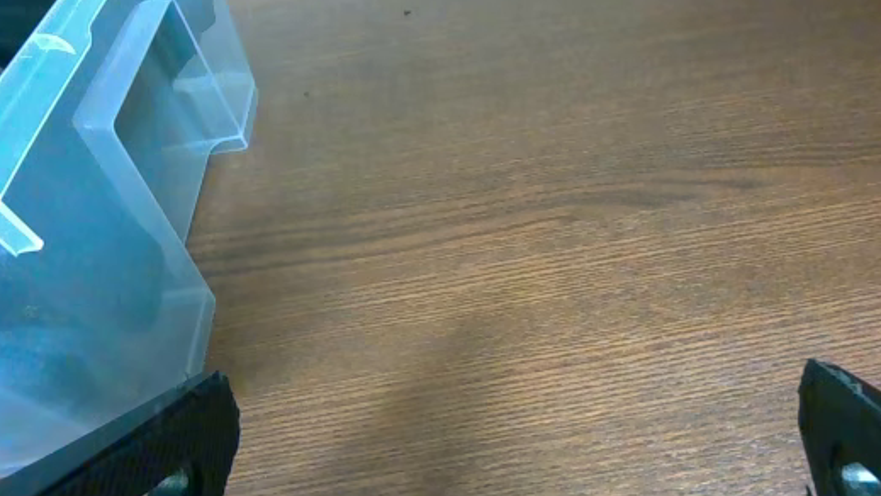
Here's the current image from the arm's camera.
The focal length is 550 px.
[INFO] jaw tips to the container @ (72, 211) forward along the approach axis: 0.08 metres
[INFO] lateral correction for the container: Left by 0.14 metres
